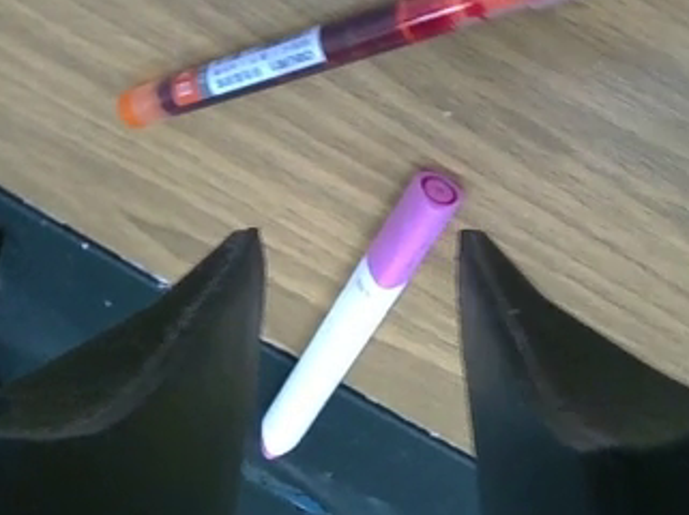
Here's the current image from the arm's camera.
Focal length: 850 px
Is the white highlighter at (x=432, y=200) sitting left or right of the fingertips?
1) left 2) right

2

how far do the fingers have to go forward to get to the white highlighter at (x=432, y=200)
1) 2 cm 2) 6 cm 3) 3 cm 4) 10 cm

3

